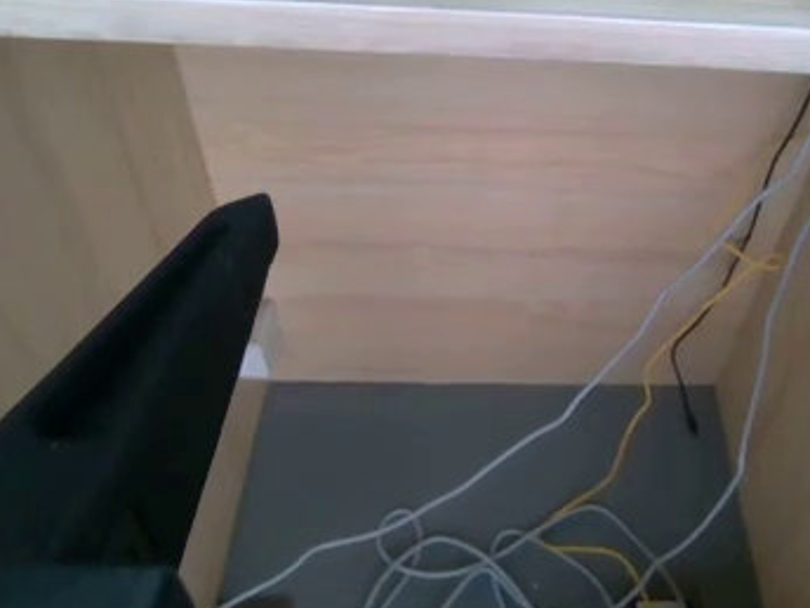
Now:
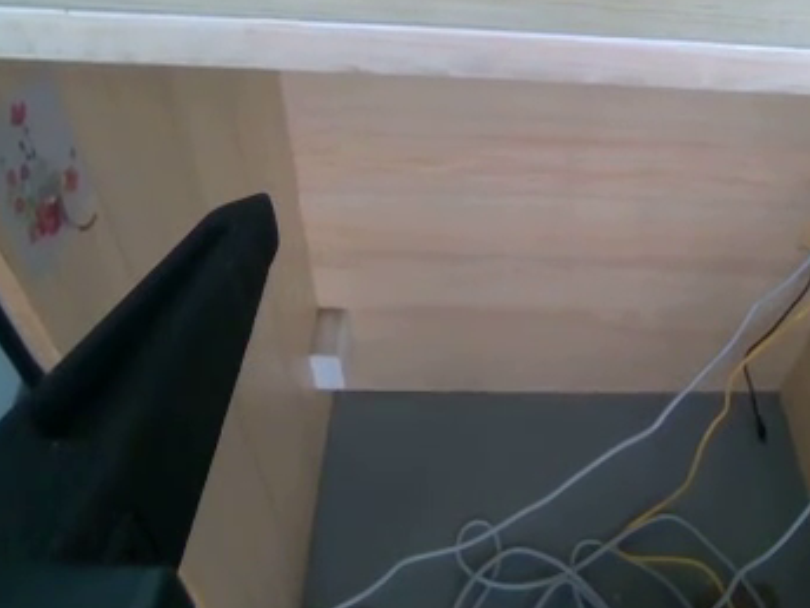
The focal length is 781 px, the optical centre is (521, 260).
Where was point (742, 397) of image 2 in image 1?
[671, 389]
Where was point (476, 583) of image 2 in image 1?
[395, 571]
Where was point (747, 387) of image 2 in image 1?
[676, 380]
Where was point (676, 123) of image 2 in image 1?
[578, 112]
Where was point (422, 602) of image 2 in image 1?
[338, 588]
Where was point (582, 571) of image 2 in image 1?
[502, 560]
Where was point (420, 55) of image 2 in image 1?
[60, 19]
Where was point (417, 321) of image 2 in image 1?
[342, 310]
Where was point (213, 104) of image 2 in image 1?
[73, 88]
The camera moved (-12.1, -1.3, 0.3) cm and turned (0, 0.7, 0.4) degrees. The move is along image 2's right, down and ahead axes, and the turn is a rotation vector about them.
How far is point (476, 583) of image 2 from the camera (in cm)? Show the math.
Same point in image 1: (395, 571)
Lens distortion: small
Without the rotation = (395, 571) rotated by (0, -0.7, -0.4) degrees = (387, 573)
Parallax in x = 387 − 476 = -89 px
Pixels from centre = 387 − 521 = -134 px
Depth = (focal length × move right − pixels from centre × move ahead) / parallax = (781 × (-12.1) − (-134) × 0.3) / (-89) = (-9450.1 − (-40.2)) / (-89) = -9409.9 / (-89) = 105.7 cm
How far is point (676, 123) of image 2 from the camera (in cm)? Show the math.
Same point in image 1: (578, 112)
Lens distortion: small
Without the rotation = (578, 112) rotated by (0, -0.7, -0.4) degrees = (567, 112)
Parallax in x = 567 − 676 = -109 px
Pixels from centre = 567 − 521 = 46 px
Depth = (focal length × move right − pixels from centre × move ahead) / parallax = (781 × (-12.1) − 46 × 0.3) / (-109) = (-9450.1 − 13.8) / (-109) = -9463.9 / (-109) = 86.8 cm
